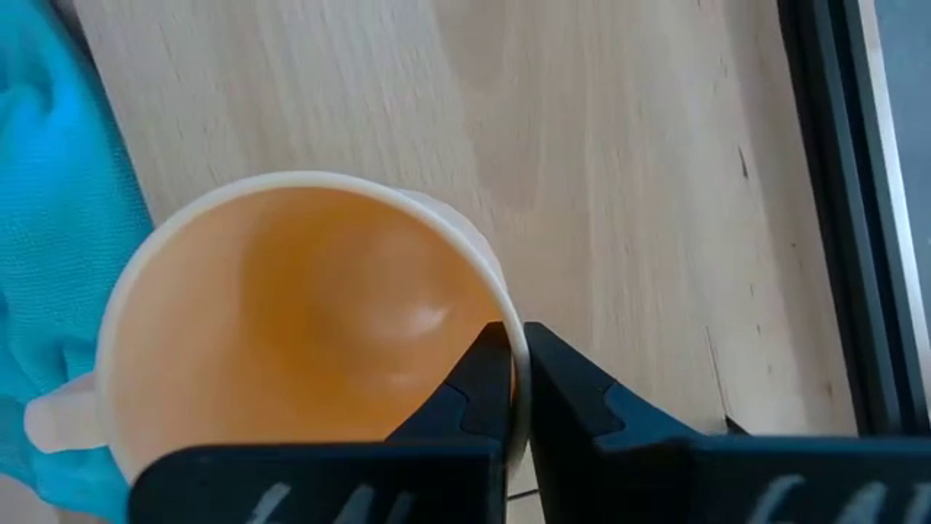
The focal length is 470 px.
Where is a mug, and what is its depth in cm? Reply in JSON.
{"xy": [309, 296], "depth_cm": 13.0}
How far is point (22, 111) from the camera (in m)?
0.18
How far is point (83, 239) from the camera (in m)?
0.19
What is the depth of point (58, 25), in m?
0.19
